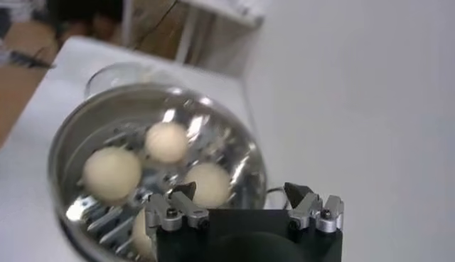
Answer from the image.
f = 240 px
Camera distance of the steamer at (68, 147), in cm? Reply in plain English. Seen from the camera, the steamer at (68, 147) lies at a depth of 32 cm.
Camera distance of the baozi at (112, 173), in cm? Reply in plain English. Seen from the camera, the baozi at (112, 173) lies at a depth of 32 cm.
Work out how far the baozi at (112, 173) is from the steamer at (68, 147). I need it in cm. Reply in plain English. As the crow flies, the baozi at (112, 173) to the steamer at (68, 147) is 7 cm.
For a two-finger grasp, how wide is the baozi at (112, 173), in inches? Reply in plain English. From the image, the width of the baozi at (112, 173) is estimated at 3 in.
